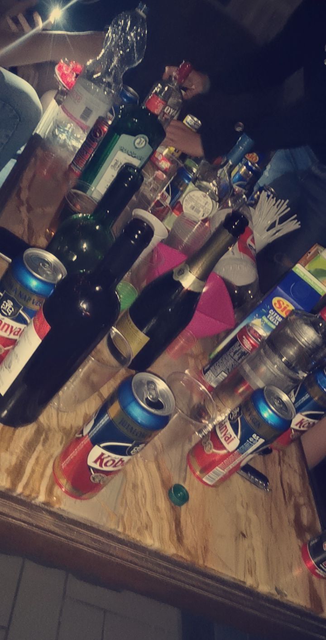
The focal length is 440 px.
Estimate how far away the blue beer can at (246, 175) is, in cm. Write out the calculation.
Opposite edges: (257, 160), (240, 188)
True size ≈ 11.1 cm
Size in the image = √((257 − 240)² + (188 − 160)²) = 33 px
Distance from the camera = focal length × true size / size in the image = 440 × 11.1 / 33 = 148.0 cm
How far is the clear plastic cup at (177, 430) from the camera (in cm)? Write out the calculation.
Opposite edges: (188, 374), (156, 468)
True size ≈ 20.0 cm
Size in the image = √((188 − 156)² + (468 − 374)²) = 99 px
Distance from the camera = focal length × true size / size in the image = 440 × 20.0 / 99 = 88.9 cm
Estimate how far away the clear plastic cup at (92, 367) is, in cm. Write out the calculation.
Opposite edges: (124, 337), (62, 412)
True size ≈ 17.9 cm
Size in the image = √((124 − 62)² + (412 − 337)²) = 97 px
Distance from the camera = focal length × true size / size in the image = 440 × 17.9 / 97 = 81.2 cm
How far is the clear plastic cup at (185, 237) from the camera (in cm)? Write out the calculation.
Opposite edges: (207, 220), (187, 256)
True size ≈ 11.1 cm
Size in the image = √((207 − 187)² + (256 − 220)²) = 41 px
Distance from the camera = focal length × true size / size in the image = 440 × 11.1 / 41 = 119.1 cm
